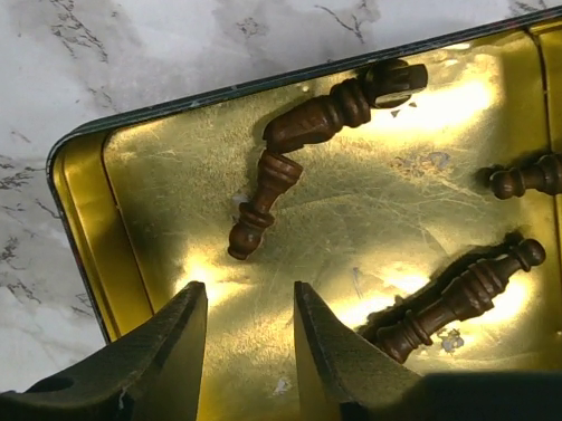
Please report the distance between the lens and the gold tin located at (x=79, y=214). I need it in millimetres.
151 mm

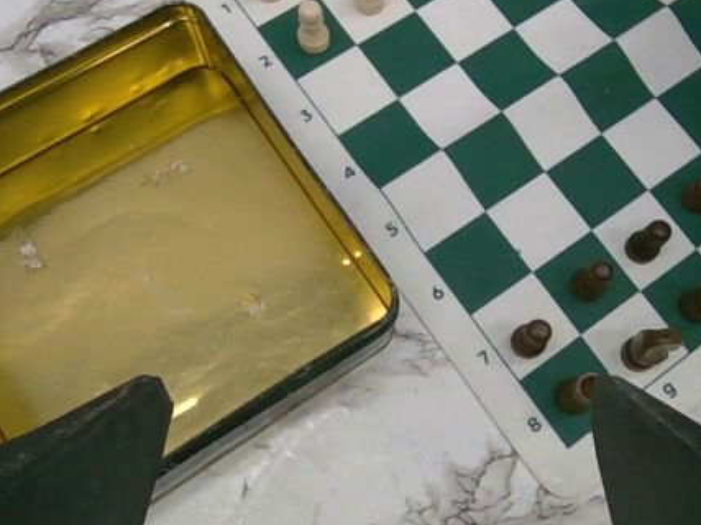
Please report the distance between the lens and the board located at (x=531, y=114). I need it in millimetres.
354 mm

